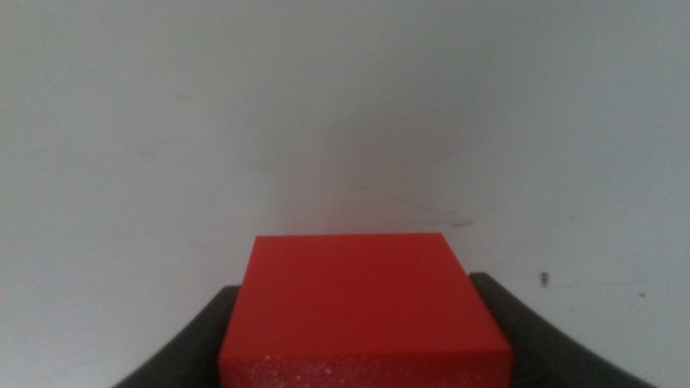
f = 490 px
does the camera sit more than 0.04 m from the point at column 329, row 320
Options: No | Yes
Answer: Yes
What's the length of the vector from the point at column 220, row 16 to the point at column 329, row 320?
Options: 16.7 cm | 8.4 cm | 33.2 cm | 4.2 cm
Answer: 8.4 cm
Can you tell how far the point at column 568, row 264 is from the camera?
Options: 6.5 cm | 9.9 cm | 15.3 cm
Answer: 15.3 cm
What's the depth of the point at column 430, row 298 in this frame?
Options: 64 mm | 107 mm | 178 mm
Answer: 107 mm
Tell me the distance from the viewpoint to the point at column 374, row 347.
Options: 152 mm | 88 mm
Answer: 88 mm
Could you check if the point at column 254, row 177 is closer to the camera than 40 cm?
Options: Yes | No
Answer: Yes
